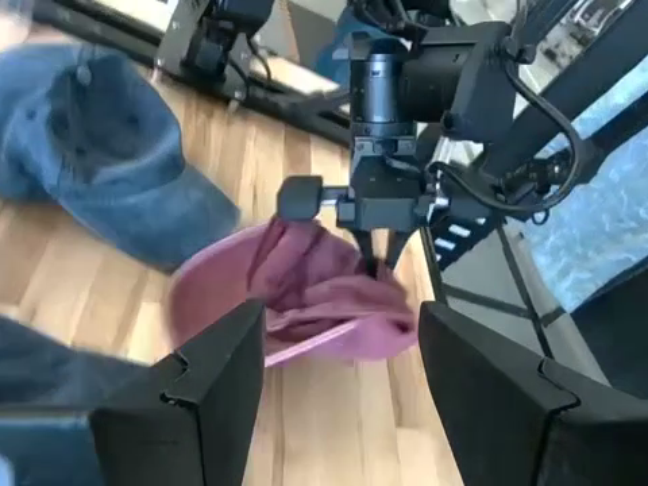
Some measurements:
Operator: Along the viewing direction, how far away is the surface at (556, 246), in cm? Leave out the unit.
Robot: 261.3
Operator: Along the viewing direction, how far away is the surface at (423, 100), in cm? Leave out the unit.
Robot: 31.6
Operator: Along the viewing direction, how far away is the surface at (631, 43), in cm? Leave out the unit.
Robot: 204.8
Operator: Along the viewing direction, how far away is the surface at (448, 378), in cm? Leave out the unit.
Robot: 9.0
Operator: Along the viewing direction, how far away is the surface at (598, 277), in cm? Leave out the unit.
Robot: 235.6
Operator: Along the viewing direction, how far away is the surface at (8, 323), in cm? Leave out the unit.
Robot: 27.7
